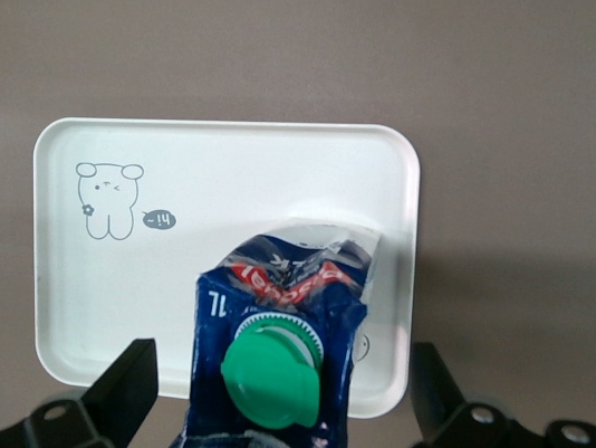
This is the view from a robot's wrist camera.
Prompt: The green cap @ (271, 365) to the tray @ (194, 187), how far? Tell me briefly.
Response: A straight line from the green cap @ (271, 365) to the tray @ (194, 187) would be 0.240 metres long.

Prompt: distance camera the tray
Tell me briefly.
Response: In camera coordinates, the tray has a depth of 0.341 metres.

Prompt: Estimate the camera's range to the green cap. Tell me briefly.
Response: In this image, the depth of the green cap is roughly 0.122 metres.

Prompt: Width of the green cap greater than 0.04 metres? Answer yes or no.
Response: No.

